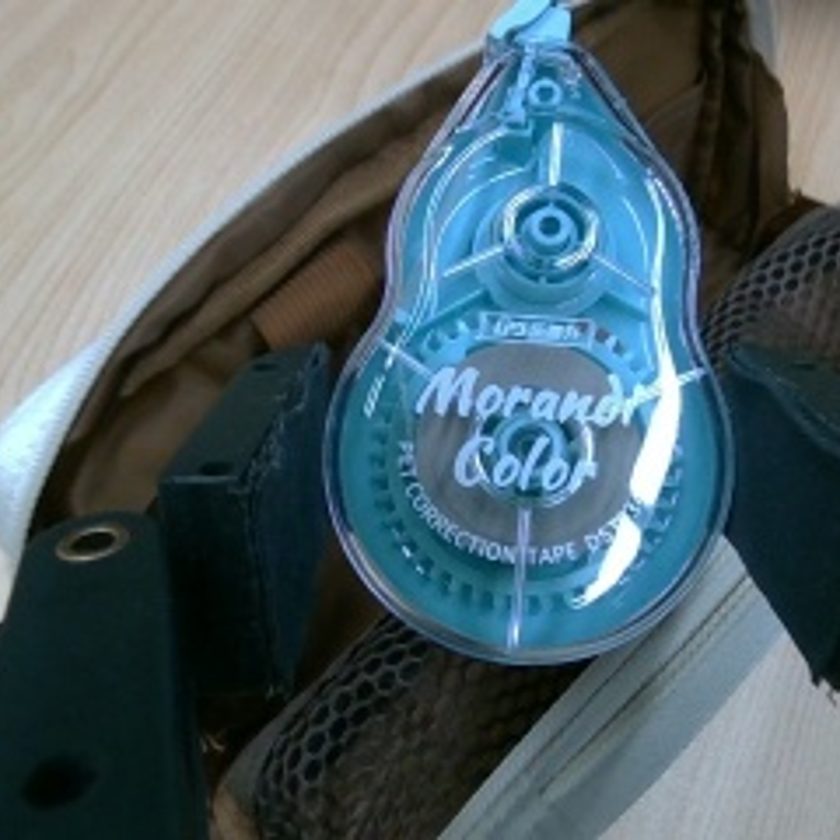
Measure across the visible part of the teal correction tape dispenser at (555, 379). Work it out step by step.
Physical span ≈ 7.0 cm
Edge pixels: (466, 652), (638, 126)
Span in the image = sqrt((638 - 466)^2 + (652 - 126)^2) = 553 px
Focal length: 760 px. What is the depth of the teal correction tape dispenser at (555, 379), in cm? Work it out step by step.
Distance from the camera = focal length * physical span / span in the image = 760 * 7.0 / 553 = 9.6 cm
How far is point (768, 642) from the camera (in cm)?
12.5
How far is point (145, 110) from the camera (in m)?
0.279
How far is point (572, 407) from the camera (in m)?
0.091
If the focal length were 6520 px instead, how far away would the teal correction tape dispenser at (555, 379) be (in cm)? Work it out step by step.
Distance from the camera = focal length * physical span / span in the image = 6520 * 7.0 / 553 = 82.5 cm
